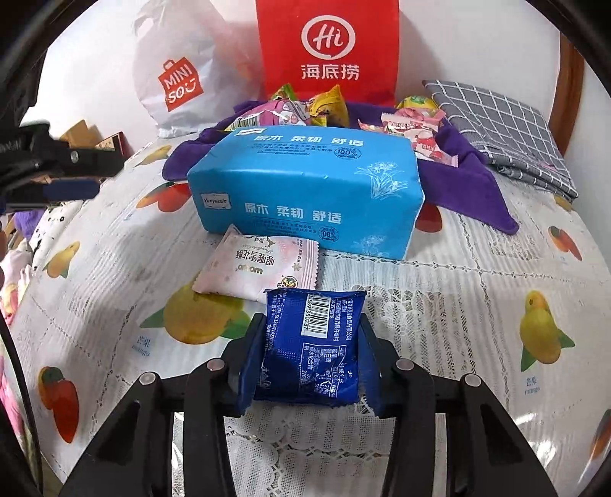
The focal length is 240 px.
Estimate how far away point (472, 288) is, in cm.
13.5
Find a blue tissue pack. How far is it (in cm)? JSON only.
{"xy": [305, 190], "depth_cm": 13.2}
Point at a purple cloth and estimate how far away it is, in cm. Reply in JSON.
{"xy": [477, 183], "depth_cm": 16.8}
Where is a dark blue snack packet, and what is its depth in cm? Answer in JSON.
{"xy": [311, 344], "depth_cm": 10.3}
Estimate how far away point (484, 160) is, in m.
0.203
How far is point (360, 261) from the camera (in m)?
0.155
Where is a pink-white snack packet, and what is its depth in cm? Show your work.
Position in the image: (259, 267)
Edge pixels: (251, 300), (262, 236)
Size in pixels = sqrt((262 - 251)^2 + (300 - 236)^2) = 65 px
True size ≈ 3.9 cm
Distance = focal length * true size / size in pixels = 240 * 3.9 / 65 = 14.4 cm
